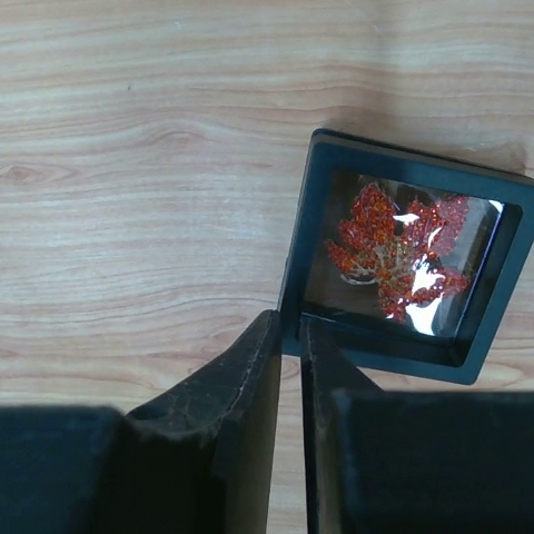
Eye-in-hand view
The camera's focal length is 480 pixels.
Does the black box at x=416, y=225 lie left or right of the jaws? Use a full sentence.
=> To line up with the black box at x=416, y=225, the gripper must shift right.
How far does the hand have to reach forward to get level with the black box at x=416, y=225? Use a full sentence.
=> The along-axis distance from the fingertips to the black box at x=416, y=225 works out to 0.9 in.
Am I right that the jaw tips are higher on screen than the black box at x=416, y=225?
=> No.
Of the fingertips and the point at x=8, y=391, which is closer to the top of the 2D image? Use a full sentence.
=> The fingertips are nearer the top of the 2D image than the point at x=8, y=391.
